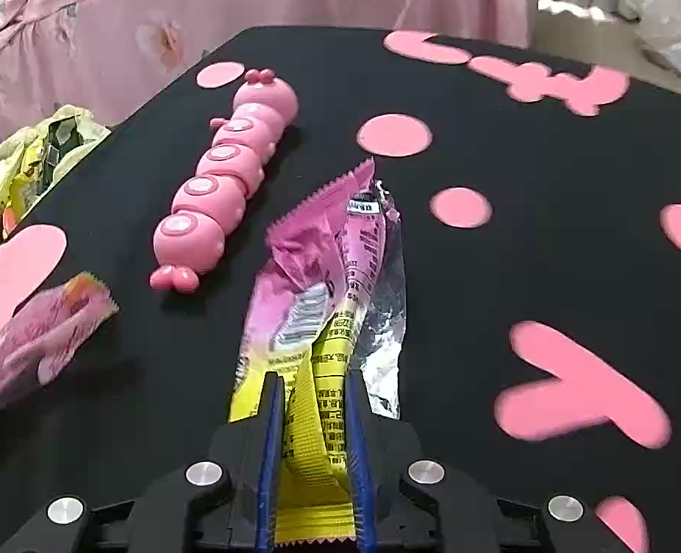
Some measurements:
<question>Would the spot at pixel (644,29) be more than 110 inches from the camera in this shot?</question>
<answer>Nope.</answer>
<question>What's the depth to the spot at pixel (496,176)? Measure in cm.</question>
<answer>Approximately 23 centimetres.</answer>
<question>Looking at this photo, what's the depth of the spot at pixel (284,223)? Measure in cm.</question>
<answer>Around 19 centimetres.</answer>
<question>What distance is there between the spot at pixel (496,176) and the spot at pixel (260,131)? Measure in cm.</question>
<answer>About 13 centimetres apart.</answer>
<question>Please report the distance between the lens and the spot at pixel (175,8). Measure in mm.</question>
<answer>Depth: 584 millimetres.</answer>
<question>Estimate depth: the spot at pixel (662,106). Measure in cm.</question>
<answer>About 27 centimetres.</answer>
